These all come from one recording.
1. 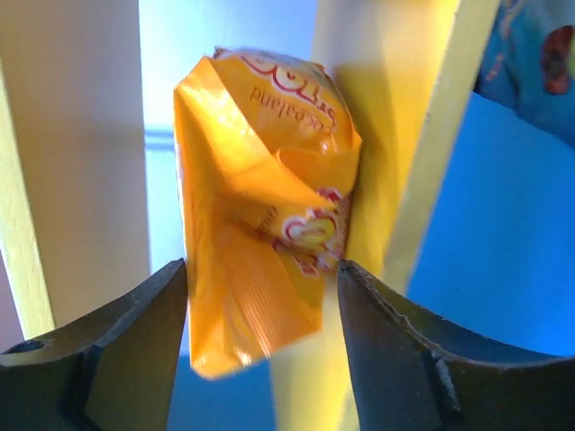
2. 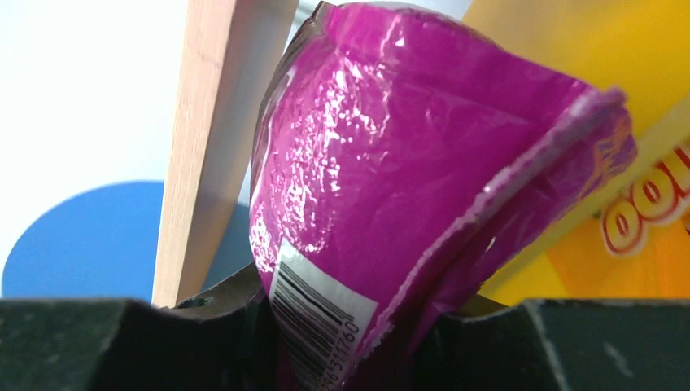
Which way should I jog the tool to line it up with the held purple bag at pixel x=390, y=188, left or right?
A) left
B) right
B
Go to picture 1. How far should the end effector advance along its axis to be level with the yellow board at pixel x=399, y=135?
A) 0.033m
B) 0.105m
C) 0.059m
A
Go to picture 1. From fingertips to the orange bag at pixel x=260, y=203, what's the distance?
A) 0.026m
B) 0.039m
A
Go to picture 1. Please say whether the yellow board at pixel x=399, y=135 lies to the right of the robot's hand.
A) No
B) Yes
B
